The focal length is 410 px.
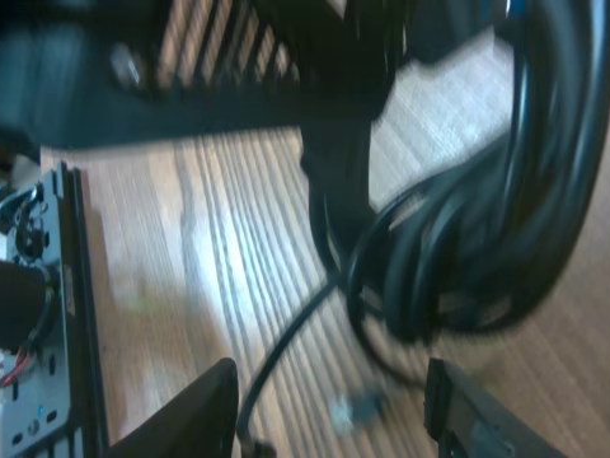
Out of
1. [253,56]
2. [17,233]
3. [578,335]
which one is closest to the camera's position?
[253,56]

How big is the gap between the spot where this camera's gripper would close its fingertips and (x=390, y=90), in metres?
0.076

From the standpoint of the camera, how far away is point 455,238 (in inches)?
3.45

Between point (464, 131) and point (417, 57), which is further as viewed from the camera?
point (464, 131)

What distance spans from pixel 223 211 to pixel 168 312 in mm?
80

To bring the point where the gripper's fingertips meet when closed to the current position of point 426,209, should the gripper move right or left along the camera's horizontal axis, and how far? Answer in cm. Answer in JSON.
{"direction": "right", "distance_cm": 2.0}

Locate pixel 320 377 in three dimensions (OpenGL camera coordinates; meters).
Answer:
(0.009, -0.081, -0.224)

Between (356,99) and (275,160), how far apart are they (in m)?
0.190

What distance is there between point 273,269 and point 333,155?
160mm

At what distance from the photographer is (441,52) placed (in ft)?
0.316

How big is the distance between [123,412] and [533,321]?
10.39 inches

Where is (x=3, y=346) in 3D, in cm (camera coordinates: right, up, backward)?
(-20.5, -8.0, -29.7)

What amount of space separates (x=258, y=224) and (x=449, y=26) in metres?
0.206

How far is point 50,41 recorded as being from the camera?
72 millimetres

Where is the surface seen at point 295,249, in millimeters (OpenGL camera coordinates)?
(-5, -13, -260)

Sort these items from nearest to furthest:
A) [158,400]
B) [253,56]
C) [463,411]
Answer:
[463,411] < [253,56] < [158,400]

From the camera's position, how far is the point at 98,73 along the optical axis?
0.250 ft

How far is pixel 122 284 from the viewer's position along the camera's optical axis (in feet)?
1.091

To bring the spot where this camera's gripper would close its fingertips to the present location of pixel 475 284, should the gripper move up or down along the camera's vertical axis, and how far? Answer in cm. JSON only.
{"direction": "up", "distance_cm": 2.2}

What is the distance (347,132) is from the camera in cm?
11.1

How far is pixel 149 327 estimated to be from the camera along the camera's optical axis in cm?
30.3

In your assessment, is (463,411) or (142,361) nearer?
(463,411)

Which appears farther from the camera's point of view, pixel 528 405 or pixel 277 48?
pixel 528 405

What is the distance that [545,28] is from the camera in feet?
0.236

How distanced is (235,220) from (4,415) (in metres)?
0.205

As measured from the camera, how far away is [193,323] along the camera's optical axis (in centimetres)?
28.2

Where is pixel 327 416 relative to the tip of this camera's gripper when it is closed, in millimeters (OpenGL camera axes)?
(5, -64, -121)
